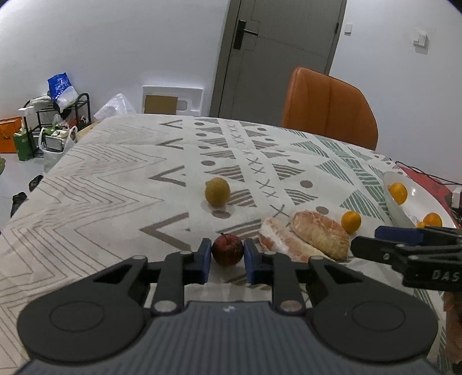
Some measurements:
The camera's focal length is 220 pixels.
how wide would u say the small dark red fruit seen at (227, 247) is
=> Looks like 0.8 in.
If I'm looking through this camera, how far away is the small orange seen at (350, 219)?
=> It's about 8.5 in away.
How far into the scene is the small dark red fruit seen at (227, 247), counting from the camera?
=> Estimated at 5.3 in.
